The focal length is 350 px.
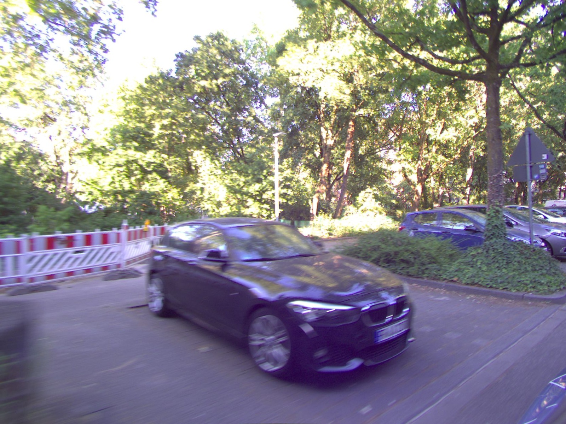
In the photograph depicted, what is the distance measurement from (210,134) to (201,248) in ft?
43.3

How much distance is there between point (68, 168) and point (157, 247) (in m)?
38.3

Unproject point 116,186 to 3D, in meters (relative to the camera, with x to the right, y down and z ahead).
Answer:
(-6.31, -0.96, 13.24)

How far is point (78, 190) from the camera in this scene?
50.8 ft

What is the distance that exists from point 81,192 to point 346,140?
47.5 ft

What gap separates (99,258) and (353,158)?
18.5 metres

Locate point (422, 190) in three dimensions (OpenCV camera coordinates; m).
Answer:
(11.35, -1.66, 28.70)

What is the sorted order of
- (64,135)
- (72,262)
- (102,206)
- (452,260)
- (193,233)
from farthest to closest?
(64,135) > (102,206) > (72,262) > (452,260) > (193,233)

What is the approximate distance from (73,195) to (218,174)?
5.82 meters

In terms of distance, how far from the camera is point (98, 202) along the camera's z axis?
612 inches

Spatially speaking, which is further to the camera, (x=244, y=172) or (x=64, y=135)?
(x=64, y=135)

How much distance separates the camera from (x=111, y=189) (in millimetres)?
13372

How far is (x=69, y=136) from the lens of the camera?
124ft

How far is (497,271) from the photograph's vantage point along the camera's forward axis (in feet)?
21.5

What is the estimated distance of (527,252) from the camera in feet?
22.8

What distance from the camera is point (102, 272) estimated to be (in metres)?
9.31

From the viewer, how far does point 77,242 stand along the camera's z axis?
25.1 feet

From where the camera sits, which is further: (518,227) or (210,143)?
(210,143)

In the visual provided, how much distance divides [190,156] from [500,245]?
43.8 feet

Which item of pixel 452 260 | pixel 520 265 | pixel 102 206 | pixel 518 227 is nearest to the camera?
pixel 520 265

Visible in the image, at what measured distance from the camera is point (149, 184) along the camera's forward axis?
13711 mm

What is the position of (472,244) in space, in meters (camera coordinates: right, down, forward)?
(4.06, 0.67, 7.58)

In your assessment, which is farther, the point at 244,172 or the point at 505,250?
the point at 244,172
